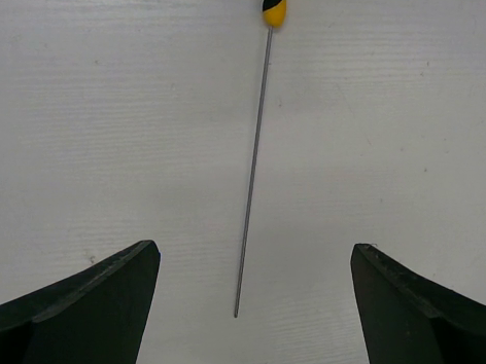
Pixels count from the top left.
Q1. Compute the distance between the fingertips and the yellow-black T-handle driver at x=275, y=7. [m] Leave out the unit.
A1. 0.156

